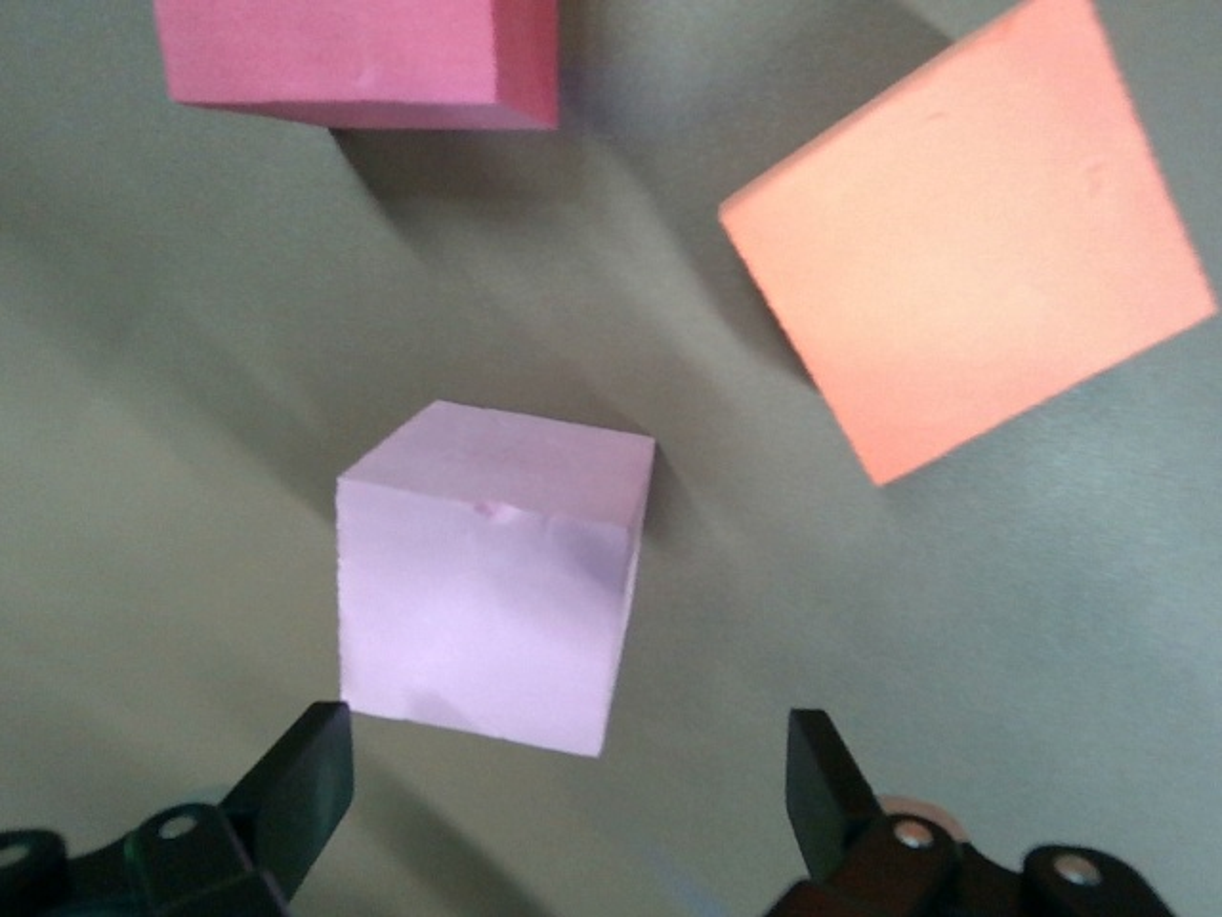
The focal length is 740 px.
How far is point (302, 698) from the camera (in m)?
0.250
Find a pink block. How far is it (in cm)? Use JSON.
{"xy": [434, 65], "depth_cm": 12.3}
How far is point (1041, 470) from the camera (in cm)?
19.4
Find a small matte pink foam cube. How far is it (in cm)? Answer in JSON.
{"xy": [489, 524], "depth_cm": 14.9}
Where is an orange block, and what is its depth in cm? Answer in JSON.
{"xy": [974, 247], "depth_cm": 12.3}
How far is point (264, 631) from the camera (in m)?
0.242
